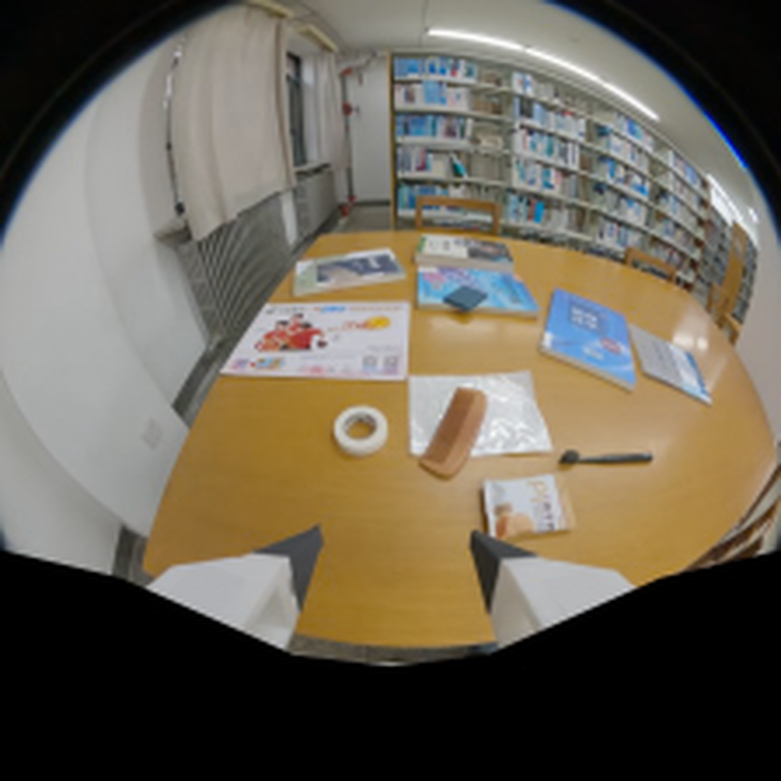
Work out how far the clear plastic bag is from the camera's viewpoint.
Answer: About 38.8 centimetres from the camera.
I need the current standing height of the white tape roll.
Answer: Its top is 1.6 centimetres up.
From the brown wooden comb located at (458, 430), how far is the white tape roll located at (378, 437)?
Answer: Straight line: 10.2 centimetres.
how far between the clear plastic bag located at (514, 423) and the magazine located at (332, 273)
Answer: My estimate is 54.2 centimetres.
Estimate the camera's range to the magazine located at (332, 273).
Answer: Depth: 69.0 centimetres.
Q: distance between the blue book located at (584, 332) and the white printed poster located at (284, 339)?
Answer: About 58.8 centimetres apart.
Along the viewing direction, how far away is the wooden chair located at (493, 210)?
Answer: It's about 109.5 centimetres away.
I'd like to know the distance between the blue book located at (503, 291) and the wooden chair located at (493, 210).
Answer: They're about 76.1 centimetres apart.
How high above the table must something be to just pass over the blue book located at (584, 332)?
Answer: Its top is 1.7 centimetres up.
